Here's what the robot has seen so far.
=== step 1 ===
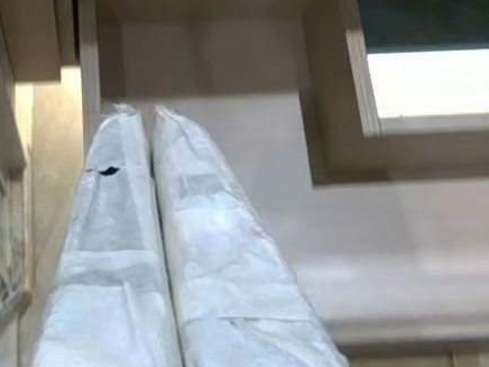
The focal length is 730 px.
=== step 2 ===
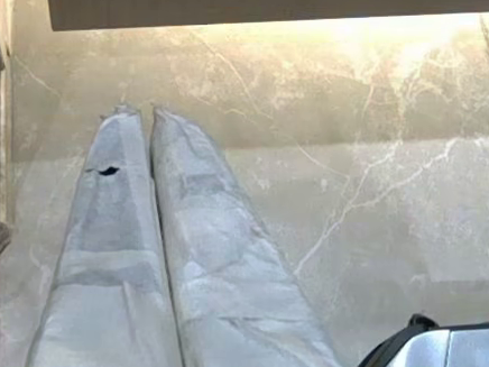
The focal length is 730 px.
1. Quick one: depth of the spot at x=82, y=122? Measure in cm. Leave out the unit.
81.5
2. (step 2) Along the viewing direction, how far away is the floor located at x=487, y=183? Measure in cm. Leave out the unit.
88.0
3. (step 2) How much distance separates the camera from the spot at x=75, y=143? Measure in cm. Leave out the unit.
80.4
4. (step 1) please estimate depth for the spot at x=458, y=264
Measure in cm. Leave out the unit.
83.9
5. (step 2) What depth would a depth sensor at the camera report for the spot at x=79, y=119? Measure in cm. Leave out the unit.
81.5
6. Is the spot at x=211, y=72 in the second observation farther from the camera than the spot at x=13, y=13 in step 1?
Yes
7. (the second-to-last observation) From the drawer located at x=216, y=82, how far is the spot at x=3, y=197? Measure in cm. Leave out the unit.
35.2
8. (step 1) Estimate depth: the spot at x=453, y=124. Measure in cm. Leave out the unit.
75.5
